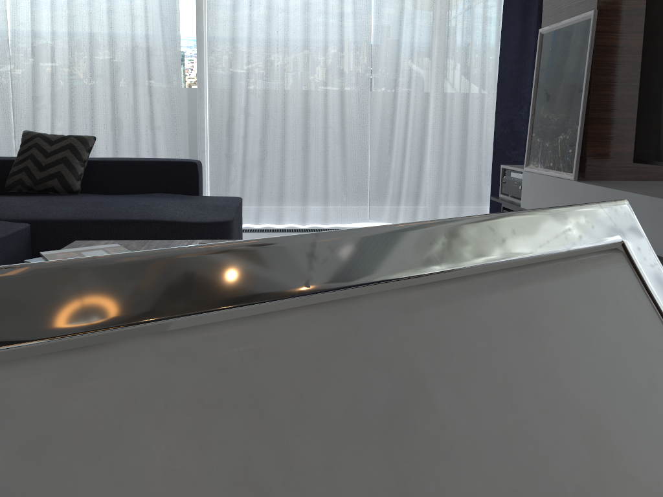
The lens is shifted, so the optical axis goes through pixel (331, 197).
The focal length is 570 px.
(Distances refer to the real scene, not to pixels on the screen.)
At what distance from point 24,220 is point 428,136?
2.62m

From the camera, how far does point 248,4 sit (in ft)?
12.5

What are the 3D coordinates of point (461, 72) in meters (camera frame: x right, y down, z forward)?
(0.91, -0.87, 4.00)

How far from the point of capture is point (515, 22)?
157 inches

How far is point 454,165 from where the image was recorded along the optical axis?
4.10 metres

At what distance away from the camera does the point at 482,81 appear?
4.03m

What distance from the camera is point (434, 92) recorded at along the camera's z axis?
404 centimetres

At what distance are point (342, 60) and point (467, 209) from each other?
1400mm

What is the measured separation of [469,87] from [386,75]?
582 millimetres

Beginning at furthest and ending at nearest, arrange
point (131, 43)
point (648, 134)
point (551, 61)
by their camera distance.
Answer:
point (131, 43)
point (551, 61)
point (648, 134)

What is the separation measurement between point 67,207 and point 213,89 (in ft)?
4.91

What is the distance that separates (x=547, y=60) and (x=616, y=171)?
0.65 meters

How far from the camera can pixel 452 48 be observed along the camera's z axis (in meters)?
4.03

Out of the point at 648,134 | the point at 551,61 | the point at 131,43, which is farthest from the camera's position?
the point at 131,43

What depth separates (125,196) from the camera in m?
3.09

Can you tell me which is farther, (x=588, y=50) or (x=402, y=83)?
(x=402, y=83)

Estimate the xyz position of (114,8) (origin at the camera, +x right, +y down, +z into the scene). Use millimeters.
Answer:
(-1431, -1248, 3767)

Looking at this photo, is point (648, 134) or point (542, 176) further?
point (542, 176)

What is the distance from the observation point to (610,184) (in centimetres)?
231

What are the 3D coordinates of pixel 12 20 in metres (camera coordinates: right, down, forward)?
(-2.09, -1.16, 3.74)

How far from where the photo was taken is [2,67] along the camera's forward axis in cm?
378

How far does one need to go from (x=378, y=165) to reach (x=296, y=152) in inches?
23.2

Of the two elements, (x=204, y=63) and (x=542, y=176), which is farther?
(x=204, y=63)
